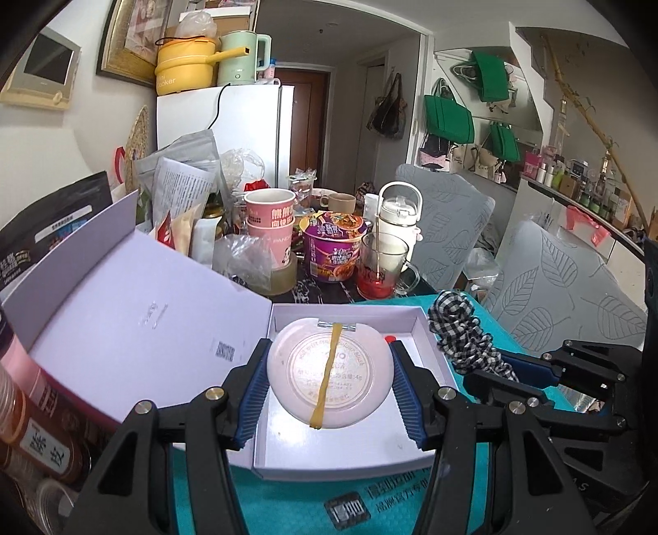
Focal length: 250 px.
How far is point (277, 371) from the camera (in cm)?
9.8
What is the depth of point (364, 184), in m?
2.460
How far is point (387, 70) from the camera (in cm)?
175.5
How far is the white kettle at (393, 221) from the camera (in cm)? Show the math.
Physical size ≈ 8.1 cm
Opposite edges: (379, 221), (418, 221)
Apparent size = 418 − 379 = 39 px
Distance = focal length × physical size ÷ apparent size = 250 × 8.1 ÷ 39 = 51.9 cm
